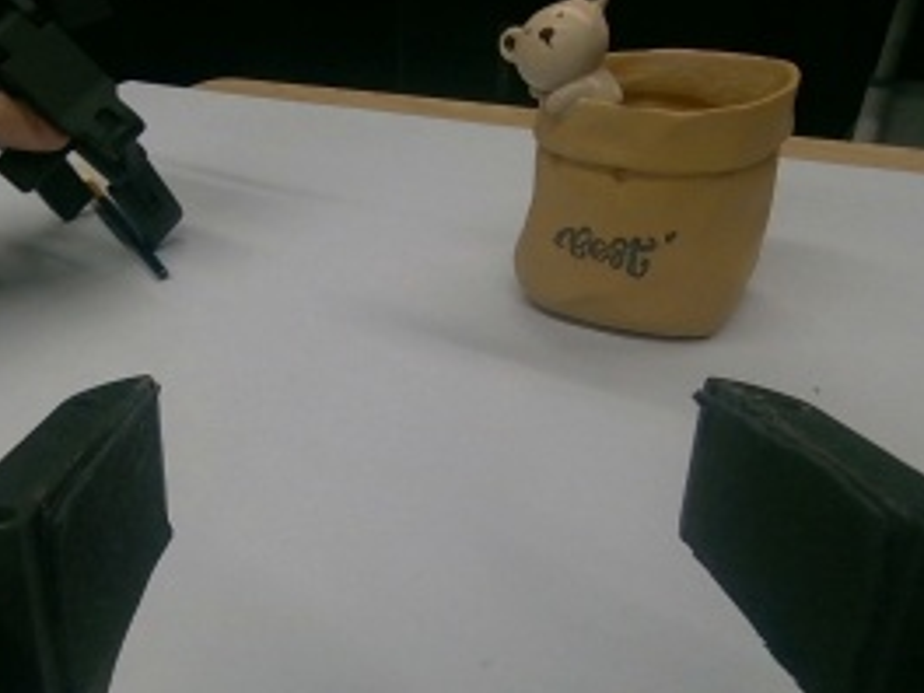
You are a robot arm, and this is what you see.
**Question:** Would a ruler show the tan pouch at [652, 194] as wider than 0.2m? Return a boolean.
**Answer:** false

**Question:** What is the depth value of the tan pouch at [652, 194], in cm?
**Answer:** 22.7

